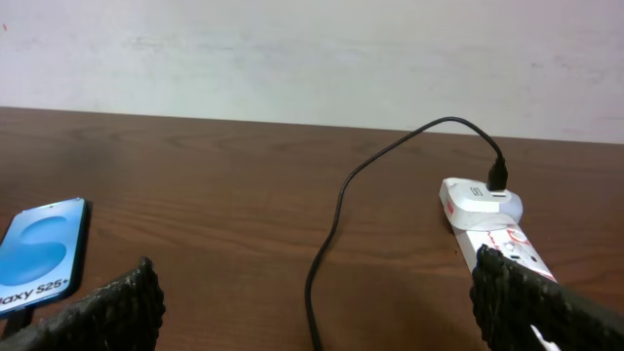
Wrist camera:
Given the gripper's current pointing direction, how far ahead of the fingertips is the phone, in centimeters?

18.8

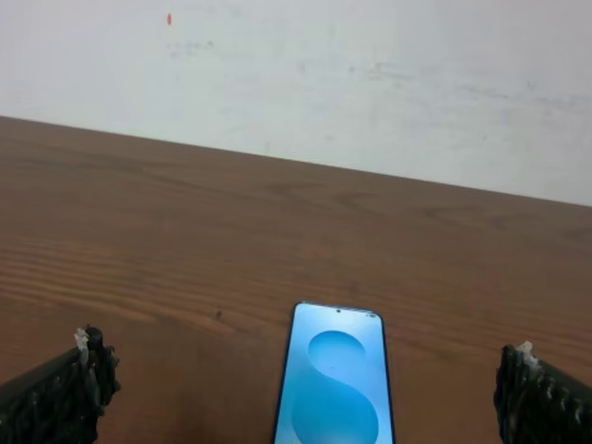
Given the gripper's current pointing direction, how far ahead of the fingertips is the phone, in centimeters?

11.5

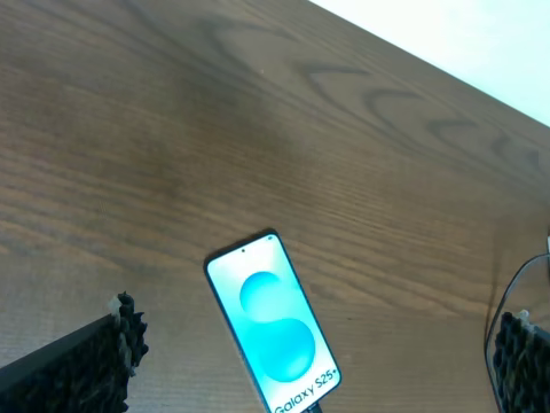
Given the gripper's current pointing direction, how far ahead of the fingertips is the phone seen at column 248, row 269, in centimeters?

20.2

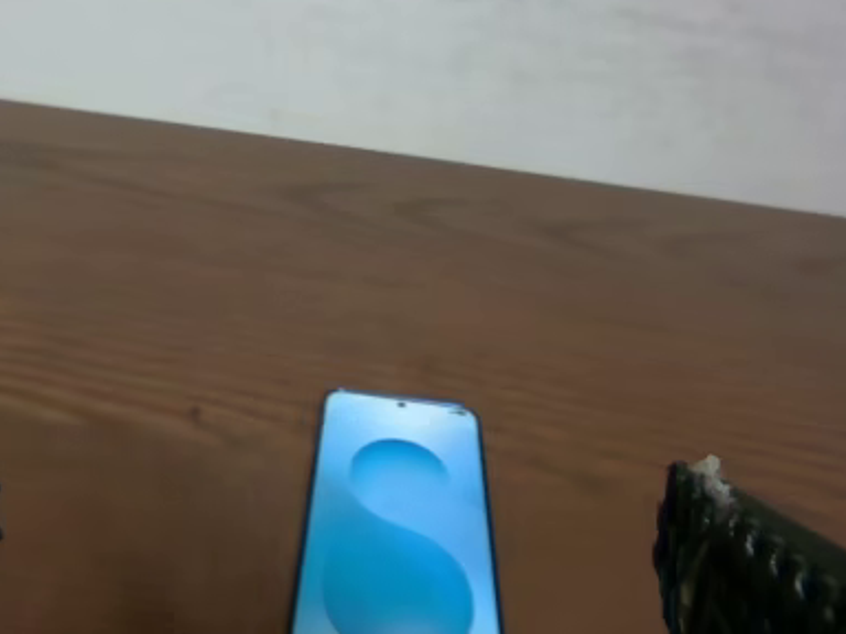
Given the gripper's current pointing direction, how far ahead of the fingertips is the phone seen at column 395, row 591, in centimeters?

10.9

